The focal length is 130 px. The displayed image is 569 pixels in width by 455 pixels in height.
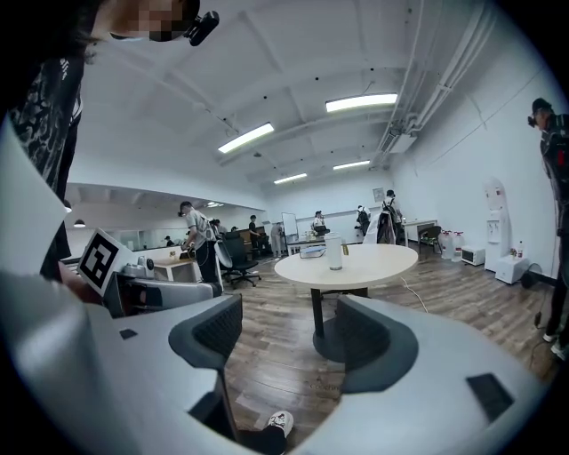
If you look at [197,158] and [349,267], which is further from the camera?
[197,158]

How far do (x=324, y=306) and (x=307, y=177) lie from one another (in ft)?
17.814

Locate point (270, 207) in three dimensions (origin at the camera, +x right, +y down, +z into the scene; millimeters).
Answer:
(-809, -1068, 6604)

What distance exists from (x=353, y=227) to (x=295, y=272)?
17.744ft

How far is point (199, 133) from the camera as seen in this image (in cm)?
264.4

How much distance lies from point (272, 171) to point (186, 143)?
335.3cm

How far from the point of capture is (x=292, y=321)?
136.8cm

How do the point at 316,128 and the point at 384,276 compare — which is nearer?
the point at 384,276

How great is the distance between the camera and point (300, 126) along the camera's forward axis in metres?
2.895

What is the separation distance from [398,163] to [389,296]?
4.975m

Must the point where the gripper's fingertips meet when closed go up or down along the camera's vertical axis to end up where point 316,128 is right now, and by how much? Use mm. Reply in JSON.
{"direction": "up", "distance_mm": 2654}

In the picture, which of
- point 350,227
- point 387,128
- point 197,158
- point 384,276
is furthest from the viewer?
point 350,227

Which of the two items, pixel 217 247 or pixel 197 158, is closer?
pixel 217 247

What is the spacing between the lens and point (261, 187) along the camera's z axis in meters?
6.485

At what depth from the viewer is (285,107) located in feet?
7.957

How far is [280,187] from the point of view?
6409 millimetres

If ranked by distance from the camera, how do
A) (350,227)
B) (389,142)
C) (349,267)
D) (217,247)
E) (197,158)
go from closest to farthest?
1. (349,267)
2. (217,247)
3. (389,142)
4. (197,158)
5. (350,227)

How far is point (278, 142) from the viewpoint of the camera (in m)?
3.327

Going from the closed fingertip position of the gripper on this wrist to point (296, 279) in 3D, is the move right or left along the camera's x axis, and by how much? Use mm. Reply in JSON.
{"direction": "right", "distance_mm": 54}

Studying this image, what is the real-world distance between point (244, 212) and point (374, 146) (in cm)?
617.8

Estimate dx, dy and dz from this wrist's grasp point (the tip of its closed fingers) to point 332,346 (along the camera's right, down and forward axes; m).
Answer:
(0.377, 0.911, 0.759)

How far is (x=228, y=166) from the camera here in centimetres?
439.2

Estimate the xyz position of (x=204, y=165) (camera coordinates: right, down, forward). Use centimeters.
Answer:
(-251.2, -191.8, 347.7)

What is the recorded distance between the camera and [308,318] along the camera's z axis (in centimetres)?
137.2

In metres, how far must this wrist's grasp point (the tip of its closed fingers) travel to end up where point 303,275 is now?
0.611

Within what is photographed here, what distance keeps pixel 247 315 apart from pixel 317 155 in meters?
5.181

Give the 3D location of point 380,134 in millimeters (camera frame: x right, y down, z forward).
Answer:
(2942, -2959, 3183)
